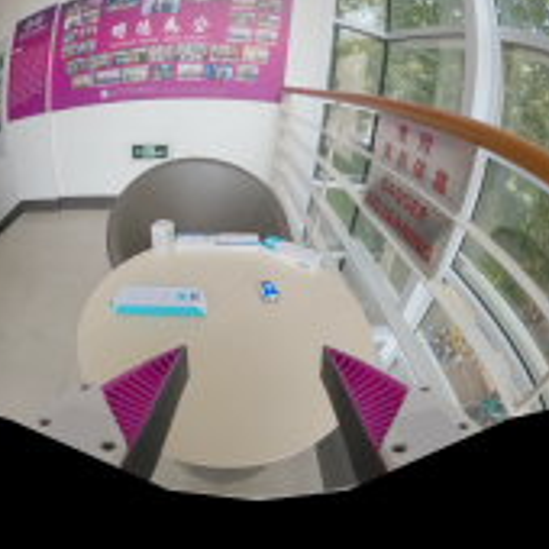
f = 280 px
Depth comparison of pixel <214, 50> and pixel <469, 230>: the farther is pixel <214, 50>.
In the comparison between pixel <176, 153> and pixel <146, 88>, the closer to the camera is pixel <146, 88>.
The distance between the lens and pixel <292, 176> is 249 centimetres.
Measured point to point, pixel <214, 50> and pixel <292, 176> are 135 centimetres apart.
